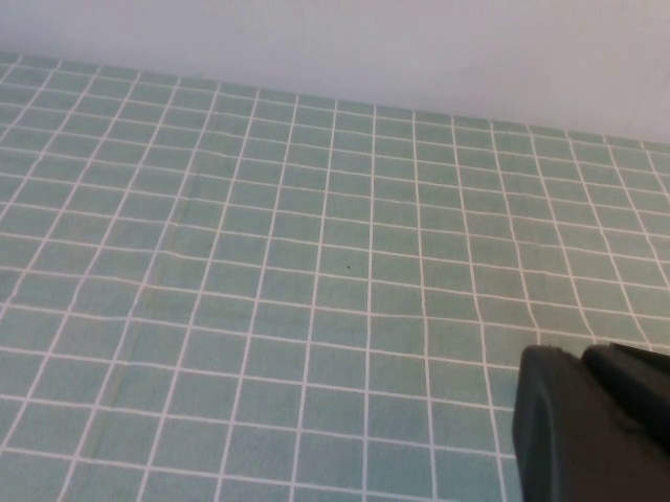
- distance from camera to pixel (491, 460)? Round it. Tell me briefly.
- The distance between the lens and pixel (491, 460) is 18 inches.
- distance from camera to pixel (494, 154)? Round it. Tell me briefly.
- The distance between the lens and pixel (494, 154) is 30 inches.
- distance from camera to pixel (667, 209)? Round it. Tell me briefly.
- The distance between the lens and pixel (667, 209) is 28 inches.
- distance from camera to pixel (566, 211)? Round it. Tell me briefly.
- The distance between the lens and pixel (566, 211) is 27 inches.
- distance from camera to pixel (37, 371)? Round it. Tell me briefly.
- The distance between the lens and pixel (37, 371) is 19 inches.
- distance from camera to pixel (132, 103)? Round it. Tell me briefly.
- The distance between the lens and pixel (132, 103) is 30 inches.
